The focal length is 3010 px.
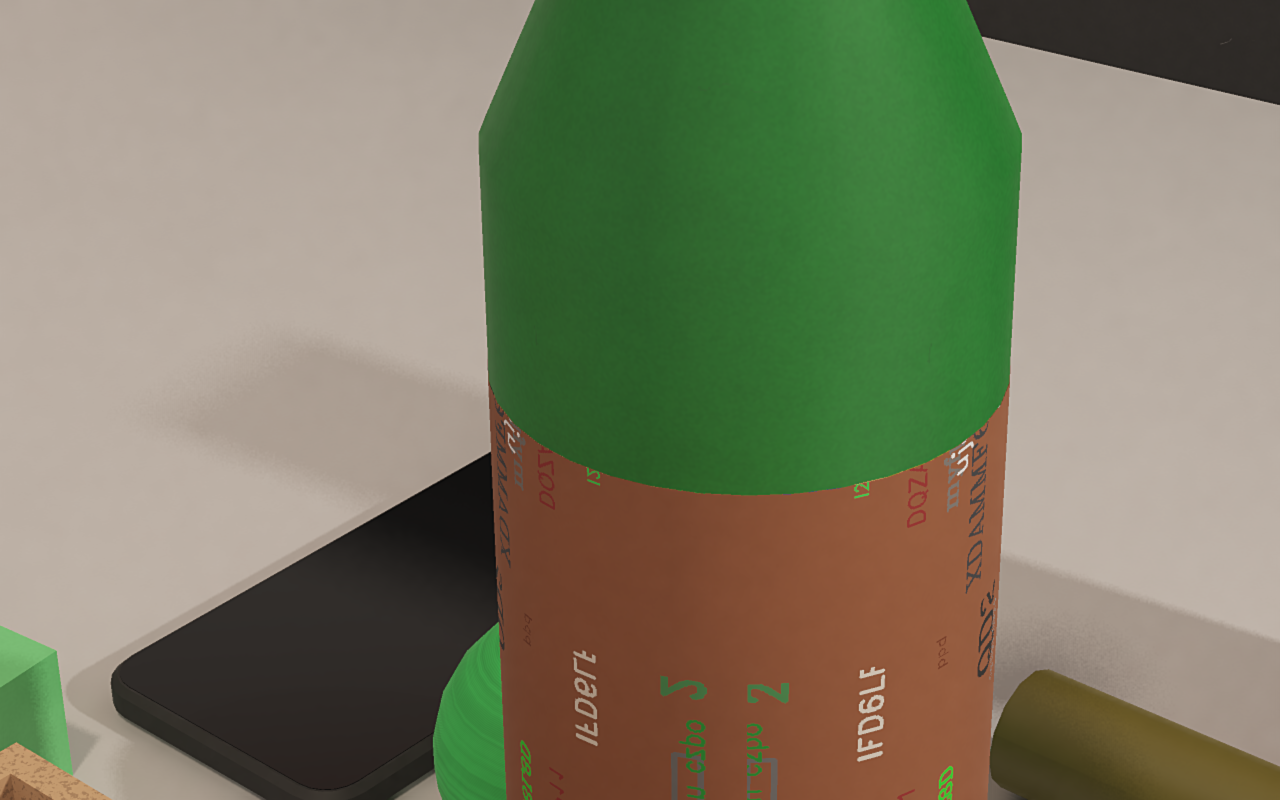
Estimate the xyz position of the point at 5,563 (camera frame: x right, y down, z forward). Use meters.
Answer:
(-0.142, 0.036, 0.672)

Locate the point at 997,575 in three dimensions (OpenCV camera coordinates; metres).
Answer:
(0.053, 0.026, 0.446)

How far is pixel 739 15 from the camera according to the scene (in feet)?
1.263

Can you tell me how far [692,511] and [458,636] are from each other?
0.228 meters

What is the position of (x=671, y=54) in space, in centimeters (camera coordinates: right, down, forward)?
(0.4, -4.4, 38.8)

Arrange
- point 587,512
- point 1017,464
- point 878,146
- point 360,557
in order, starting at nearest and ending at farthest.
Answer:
1. point 878,146
2. point 587,512
3. point 360,557
4. point 1017,464

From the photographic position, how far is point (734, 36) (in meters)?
0.385

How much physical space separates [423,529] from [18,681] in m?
0.114

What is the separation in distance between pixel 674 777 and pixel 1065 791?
0.161m

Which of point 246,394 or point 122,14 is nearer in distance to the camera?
point 246,394

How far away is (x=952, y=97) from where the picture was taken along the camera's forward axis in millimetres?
398

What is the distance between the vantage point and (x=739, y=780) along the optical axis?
43.0 centimetres

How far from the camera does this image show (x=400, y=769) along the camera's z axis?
1.945ft

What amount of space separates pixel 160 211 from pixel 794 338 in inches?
18.10

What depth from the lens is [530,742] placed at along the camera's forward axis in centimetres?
45.0

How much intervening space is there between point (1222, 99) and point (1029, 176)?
8.0cm

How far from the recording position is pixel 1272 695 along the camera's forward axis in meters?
0.622

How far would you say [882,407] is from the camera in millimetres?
404

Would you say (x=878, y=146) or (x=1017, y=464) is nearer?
(x=878, y=146)

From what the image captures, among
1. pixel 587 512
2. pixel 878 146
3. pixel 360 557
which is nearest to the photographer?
pixel 878 146

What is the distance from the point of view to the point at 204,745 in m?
0.601

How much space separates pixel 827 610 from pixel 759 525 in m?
0.018

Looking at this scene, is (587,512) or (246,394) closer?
(587,512)
